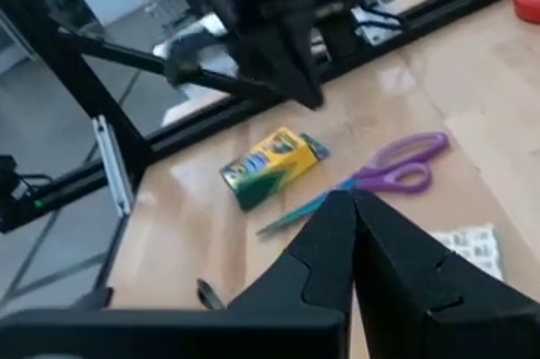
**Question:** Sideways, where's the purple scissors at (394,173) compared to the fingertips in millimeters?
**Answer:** right: 78

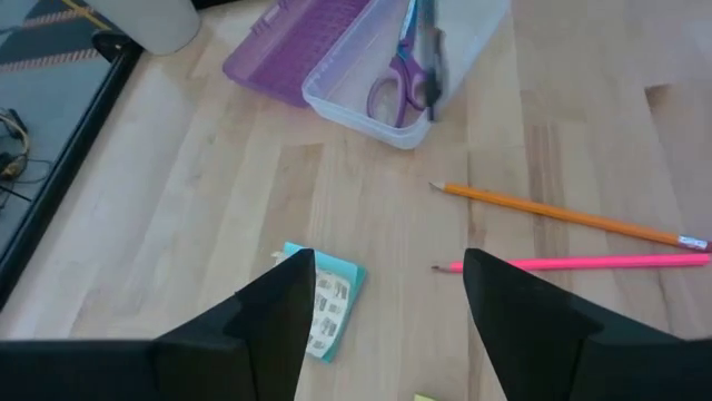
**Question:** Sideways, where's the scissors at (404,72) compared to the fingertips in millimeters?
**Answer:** right: 35

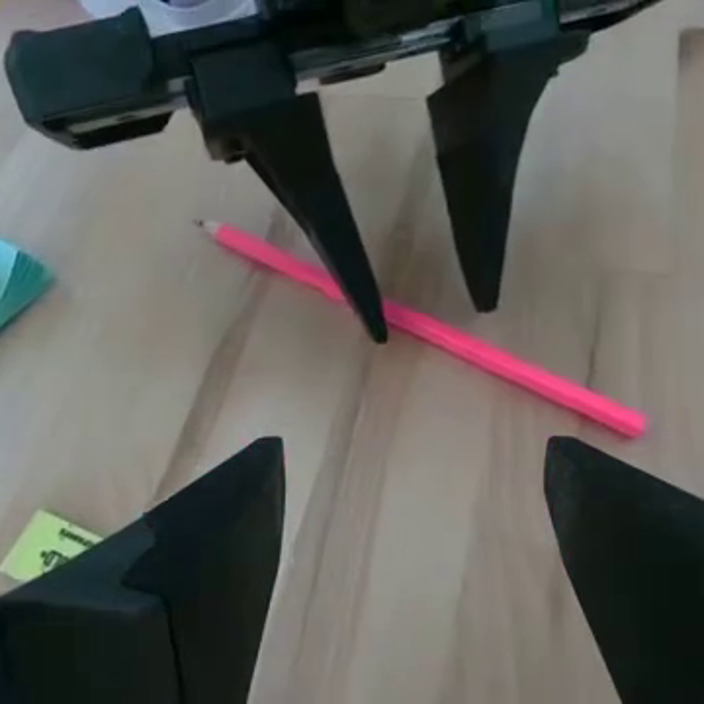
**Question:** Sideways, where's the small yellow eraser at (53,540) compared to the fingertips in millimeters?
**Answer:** left: 99

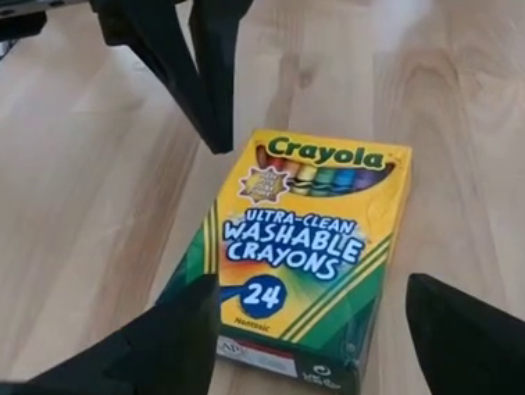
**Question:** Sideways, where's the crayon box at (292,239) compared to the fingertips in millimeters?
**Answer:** left: 2

